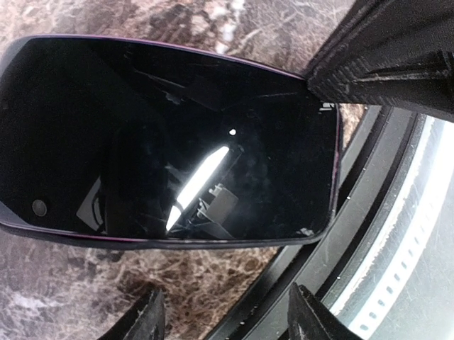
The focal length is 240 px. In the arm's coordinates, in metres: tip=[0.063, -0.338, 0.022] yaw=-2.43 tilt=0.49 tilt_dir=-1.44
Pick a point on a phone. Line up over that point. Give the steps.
Phone: at (163, 134)
Where the gripper would land: (219, 287)
Offset right in the image ≈ -0.023 m
Offset up in the image ≈ 0.067 m
Image right, in the arm's axes = (cos(yaw), sin(yaw)) = (cos(-2.43), sin(-2.43)) = (-0.757, -0.653)
Image up, in the arm's axes = (-sin(yaw), cos(yaw)) = (0.653, -0.757)
Move = offset right × image right + offset up × image up = -0.023 × (-0.757, -0.653) + 0.067 × (0.653, -0.757) = (0.061, -0.036) m
Goal = tip + move = (0.063, -0.338) + (0.061, -0.036) = (0.124, -0.374) m
Distance to move = √(0.061² + (-0.036)²) = 0.071 m
Lined up before moving (within 0.02 m)? 0.071 ≥ 0.02, so no
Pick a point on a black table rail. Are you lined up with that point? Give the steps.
Black table rail: at (369, 234)
Where the gripper would land: (219, 287)
Offset right in the image ≈ 0.094 m
Offset up in the image ≈ 0.014 m
Image right, in the arm's axes = (cos(yaw), sin(yaw)) = (cos(-2.43), sin(-2.43)) = (-0.757, -0.653)
Image up, in the arm's axes = (-sin(yaw), cos(yaw)) = (0.653, -0.757)
Move = offset right × image right + offset up × image up = 0.094 × (-0.757, -0.653) + 0.014 × (0.653, -0.757) = (-0.062, -0.072) m
Goal = tip + move = (0.063, -0.338) + (-0.062, -0.072) = (0.001, -0.410) m
Distance to move = √((-0.062)² + (-0.072)²) = 0.095 m
Lined up (within 0.02 m)? 0.095 ≥ 0.02, so no
